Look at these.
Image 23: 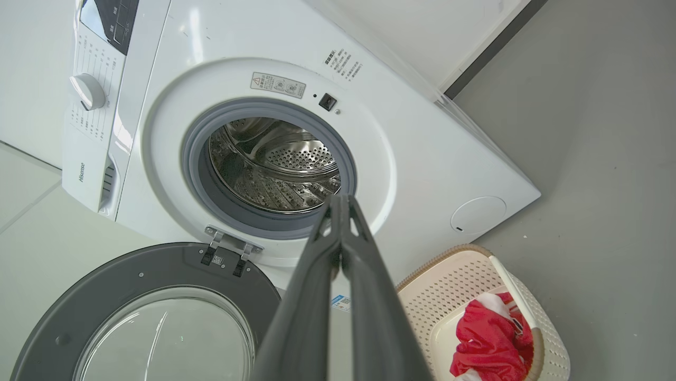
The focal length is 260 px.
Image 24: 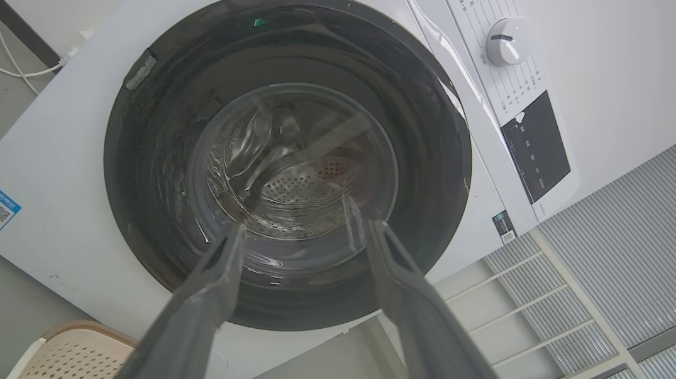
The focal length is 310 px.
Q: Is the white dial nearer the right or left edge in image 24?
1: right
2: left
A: 1
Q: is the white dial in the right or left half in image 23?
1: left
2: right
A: 1
